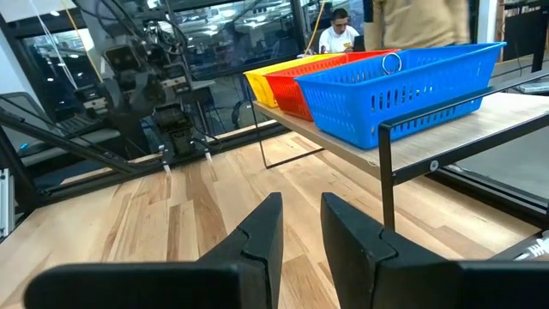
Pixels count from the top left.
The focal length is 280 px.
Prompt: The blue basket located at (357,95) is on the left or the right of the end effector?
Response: Right.

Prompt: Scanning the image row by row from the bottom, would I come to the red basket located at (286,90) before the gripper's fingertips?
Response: No.

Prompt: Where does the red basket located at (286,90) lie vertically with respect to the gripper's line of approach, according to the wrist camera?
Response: Up by 0.4 inches.

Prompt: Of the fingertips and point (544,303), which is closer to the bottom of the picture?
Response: Point (544,303).

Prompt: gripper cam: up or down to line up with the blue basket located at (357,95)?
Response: Up.

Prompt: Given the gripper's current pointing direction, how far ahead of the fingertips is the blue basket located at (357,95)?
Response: ~4.0 inches.

